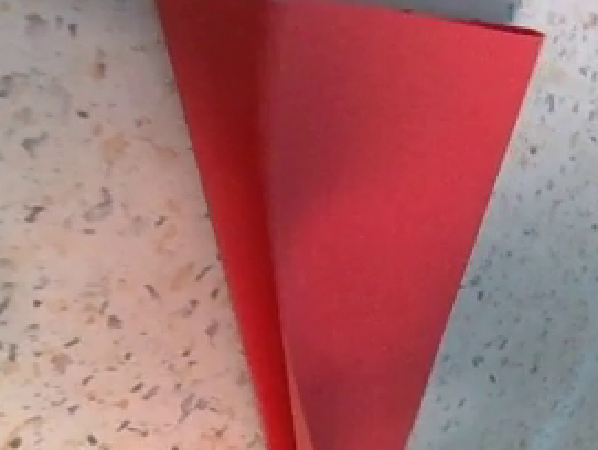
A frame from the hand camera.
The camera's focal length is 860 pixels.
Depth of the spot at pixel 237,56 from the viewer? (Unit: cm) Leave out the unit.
12.2
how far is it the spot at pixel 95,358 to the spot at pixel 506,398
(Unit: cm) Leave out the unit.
13.7
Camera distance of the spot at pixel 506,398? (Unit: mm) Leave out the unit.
233
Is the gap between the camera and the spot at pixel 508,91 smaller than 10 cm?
No.
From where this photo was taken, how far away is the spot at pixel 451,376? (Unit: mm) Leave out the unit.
208
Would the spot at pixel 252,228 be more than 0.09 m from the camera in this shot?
Yes.
